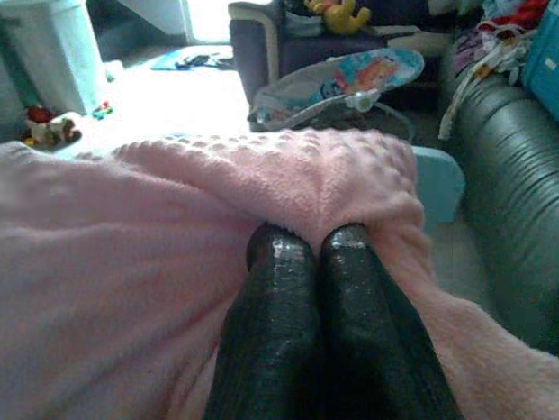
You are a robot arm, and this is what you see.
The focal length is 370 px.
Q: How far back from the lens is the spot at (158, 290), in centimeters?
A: 9.6 centimeters.
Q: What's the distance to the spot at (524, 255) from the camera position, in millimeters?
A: 683 millimeters.
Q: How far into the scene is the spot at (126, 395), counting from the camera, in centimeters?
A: 8.0 centimeters.
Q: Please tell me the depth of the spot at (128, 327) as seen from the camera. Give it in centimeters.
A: 8.9 centimeters.
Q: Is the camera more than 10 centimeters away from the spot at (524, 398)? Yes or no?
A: No.
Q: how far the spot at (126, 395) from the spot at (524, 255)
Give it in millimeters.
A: 777 millimeters.
